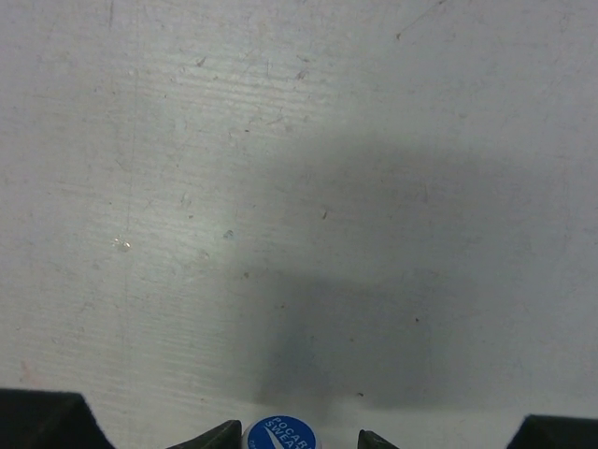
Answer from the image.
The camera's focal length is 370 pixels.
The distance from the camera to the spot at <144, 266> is 14 cm.
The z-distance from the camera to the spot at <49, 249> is 13 cm.
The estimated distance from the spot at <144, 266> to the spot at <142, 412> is 8 cm.
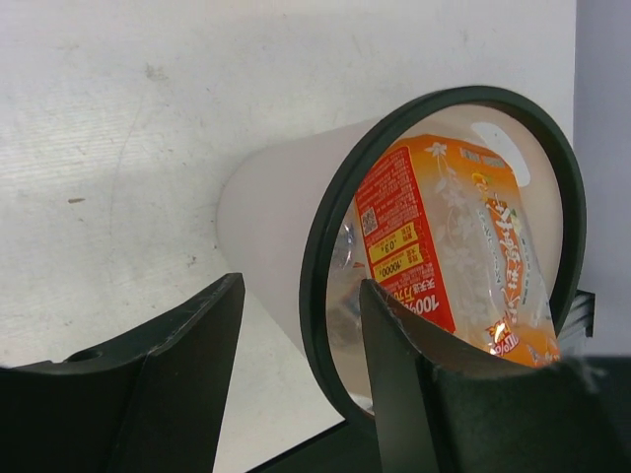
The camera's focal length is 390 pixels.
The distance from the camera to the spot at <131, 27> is 32 cm.
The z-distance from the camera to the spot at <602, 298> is 71 cm.
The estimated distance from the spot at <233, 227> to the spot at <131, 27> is 19 cm.
